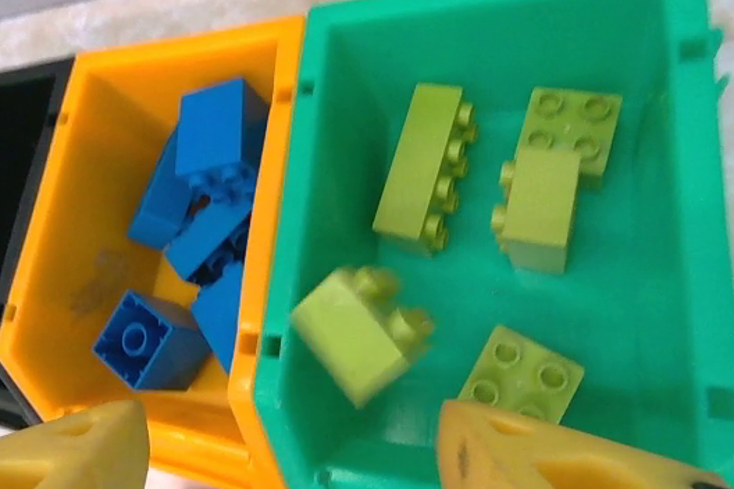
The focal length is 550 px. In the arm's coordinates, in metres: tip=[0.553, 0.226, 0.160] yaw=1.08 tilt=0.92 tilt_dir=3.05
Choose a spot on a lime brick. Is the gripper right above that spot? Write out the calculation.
Lime brick: at (519, 375)
Spot straight below the gripper: (455, 430)
Error right in the picture ~ 0.027 m
Error up in the picture ~ 0.017 m
Picture right, in the arm's axes = (cos(yaw), sin(yaw)) = (cos(1.08), sin(1.08)) = (0.471, 0.882)
Picture up, in the arm's axes = (-sin(yaw), cos(yaw)) = (-0.882, 0.471)
Move = error right * picture right + error up * picture up = 0.027 * (0.471, 0.882) + 0.017 * (-0.882, 0.471) = (-0.002, 0.032) m
Target = tip + move = (0.553, 0.226) + (-0.002, 0.032) = (0.551, 0.258) m
Distance to move = sqrt((-0.002)**2 + 0.032**2) = 0.032 m
Lined up (within 0.02 m)? 0.032 >= 0.02, so no
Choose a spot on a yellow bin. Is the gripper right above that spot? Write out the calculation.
Yellow bin: at (77, 264)
Spot straight below the gripper: (455, 430)
Error right in the picture ~ -0.149 m
Error up in the picture ~ 0.070 m
Picture right, in the arm's axes = (cos(yaw), sin(yaw)) = (cos(1.08), sin(1.08)) = (0.471, 0.882)
Picture up, in the arm's axes = (-sin(yaw), cos(yaw)) = (-0.882, 0.471)
Move = error right * picture right + error up * picture up = -0.149 * (0.471, 0.882) + 0.070 * (-0.882, 0.471) = (-0.132, -0.098) m
Target = tip + move = (0.553, 0.226) + (-0.132, -0.098) = (0.421, 0.128) m
Distance to move = sqrt((-0.132)**2 + (-0.098)**2) = 0.164 m
Lined up (within 0.02 m)? 0.164 >= 0.02, so no
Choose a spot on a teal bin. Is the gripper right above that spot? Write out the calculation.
Teal bin: at (640, 309)
Spot straight below the gripper: (455, 430)
Error right in the picture ~ 0.069 m
Error up in the picture ~ 0.039 m
Picture right, in the arm's axes = (cos(yaw), sin(yaw)) = (cos(1.08), sin(1.08)) = (0.471, 0.882)
Picture up, in the arm's axes = (-sin(yaw), cos(yaw)) = (-0.882, 0.471)
Move = error right * picture right + error up * picture up = 0.069 * (0.471, 0.882) + 0.039 * (-0.882, 0.471) = (-0.002, 0.079) m
Target = tip + move = (0.553, 0.226) + (-0.002, 0.079) = (0.551, 0.305) m
Distance to move = sqrt((-0.002)**2 + 0.079**2) = 0.079 m
Lined up (within 0.02 m)? 0.079 >= 0.02, so no
